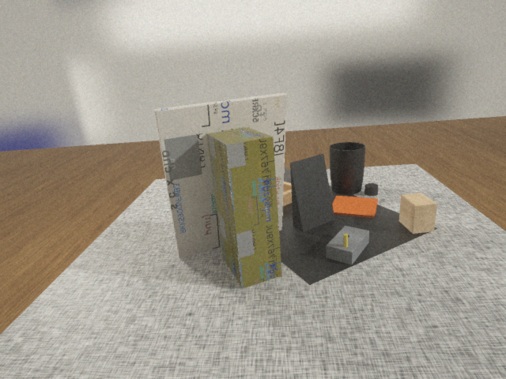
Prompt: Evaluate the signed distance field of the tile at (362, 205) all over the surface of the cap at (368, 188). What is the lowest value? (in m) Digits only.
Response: 0.020

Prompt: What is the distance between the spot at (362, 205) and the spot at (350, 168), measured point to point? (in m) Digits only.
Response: 0.074

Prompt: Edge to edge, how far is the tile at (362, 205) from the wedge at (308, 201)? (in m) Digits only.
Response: 0.007

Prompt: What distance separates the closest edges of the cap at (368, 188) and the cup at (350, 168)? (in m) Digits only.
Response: 0.007

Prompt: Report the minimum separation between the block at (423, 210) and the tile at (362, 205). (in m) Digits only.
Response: 0.035

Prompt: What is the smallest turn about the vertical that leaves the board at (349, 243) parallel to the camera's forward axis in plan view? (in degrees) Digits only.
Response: 38

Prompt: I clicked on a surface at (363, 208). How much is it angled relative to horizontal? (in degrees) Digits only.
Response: 0

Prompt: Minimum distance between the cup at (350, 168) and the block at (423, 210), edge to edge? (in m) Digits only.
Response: 0.121

